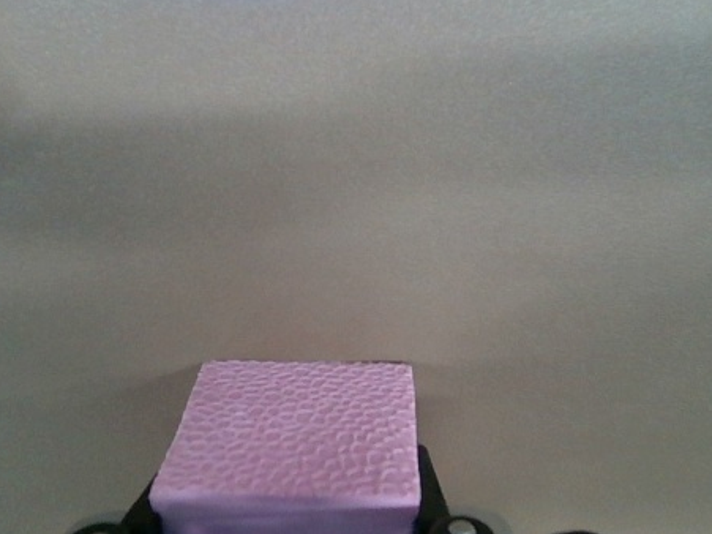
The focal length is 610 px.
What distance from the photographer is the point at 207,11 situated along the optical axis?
5.43 inches

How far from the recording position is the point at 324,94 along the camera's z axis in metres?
0.15

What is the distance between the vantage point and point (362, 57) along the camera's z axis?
0.468 feet

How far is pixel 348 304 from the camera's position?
0.17m

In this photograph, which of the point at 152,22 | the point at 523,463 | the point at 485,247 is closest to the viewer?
the point at 152,22

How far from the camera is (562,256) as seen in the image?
16.5 centimetres

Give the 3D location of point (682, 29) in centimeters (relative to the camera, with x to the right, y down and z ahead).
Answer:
(7.7, -5.6, 14.4)

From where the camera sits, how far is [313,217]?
0.16 meters

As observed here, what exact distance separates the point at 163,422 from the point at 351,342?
0.204ft

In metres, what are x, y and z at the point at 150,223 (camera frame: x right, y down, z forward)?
(-0.053, -0.011, 0.157)

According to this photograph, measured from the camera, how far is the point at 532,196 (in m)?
0.16

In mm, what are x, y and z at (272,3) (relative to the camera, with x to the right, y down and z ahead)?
(-19, -60, 138)

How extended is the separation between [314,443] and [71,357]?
8.2 centimetres

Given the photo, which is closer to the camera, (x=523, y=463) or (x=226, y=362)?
(x=226, y=362)

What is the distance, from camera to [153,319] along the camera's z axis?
0.17m

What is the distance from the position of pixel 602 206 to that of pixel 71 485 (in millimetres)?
177

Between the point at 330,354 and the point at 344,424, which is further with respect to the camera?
the point at 330,354

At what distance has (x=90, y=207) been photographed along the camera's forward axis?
0.15m

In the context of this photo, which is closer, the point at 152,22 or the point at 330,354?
the point at 152,22

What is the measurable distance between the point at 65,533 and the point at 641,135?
20.6 centimetres

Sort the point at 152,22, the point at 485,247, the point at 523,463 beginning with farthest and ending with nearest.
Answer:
the point at 523,463, the point at 485,247, the point at 152,22

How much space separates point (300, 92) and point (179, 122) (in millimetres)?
31

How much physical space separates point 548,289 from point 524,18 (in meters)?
0.07
